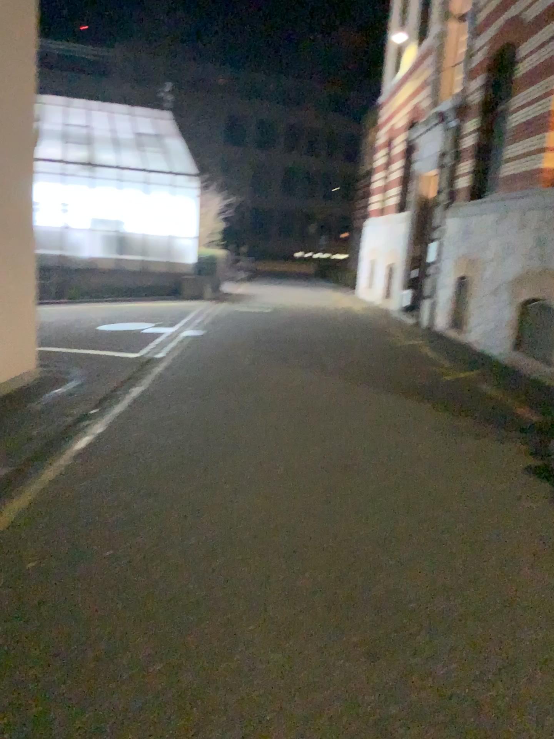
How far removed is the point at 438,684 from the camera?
85.5 inches

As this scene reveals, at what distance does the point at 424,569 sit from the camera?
9.75ft

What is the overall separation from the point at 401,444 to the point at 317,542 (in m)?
1.90

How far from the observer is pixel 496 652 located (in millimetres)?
2367

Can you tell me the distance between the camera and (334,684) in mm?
2139

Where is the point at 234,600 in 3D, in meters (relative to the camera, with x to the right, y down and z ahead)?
(-0.18, 1.02, 2.62)

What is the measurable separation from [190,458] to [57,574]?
1.65 m

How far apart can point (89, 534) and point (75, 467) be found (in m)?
0.98

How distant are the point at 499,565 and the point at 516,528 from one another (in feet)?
1.71

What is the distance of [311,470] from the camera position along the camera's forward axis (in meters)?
4.23

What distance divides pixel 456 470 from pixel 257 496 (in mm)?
1544

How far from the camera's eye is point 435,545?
3223 millimetres

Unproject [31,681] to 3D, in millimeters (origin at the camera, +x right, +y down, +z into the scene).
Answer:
(-834, 1092, 2092)

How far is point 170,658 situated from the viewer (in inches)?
87.9

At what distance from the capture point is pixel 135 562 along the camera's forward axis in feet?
9.47

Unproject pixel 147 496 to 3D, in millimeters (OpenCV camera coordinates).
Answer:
(-769, 807, 3660)

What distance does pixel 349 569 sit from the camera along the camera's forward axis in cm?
293
